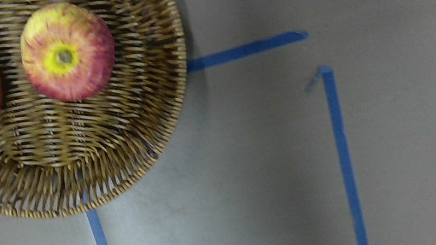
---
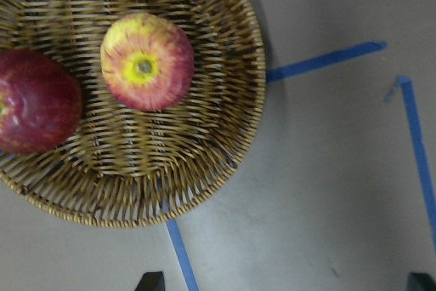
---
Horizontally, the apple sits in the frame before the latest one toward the left.
